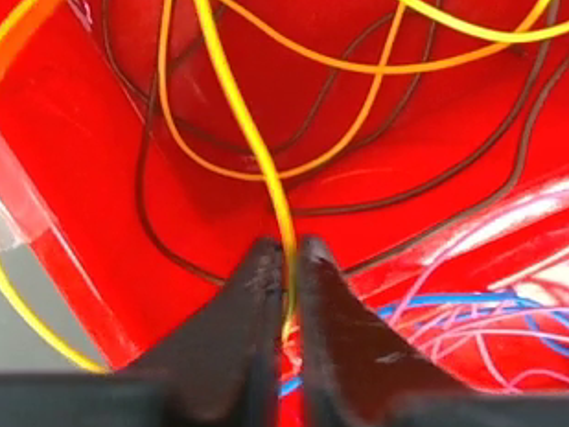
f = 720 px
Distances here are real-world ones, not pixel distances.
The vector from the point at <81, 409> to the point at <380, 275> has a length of 4.7 inches.
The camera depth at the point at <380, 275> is 5.9 inches.
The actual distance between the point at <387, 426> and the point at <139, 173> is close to 6.8 inches.
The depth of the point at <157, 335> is 6.8 inches.
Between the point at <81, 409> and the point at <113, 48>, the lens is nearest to the point at <81, 409>.
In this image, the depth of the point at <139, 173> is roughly 7.9 inches.
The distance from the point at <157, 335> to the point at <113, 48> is 3.6 inches.
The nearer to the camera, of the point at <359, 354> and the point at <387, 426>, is the point at <387, 426>.
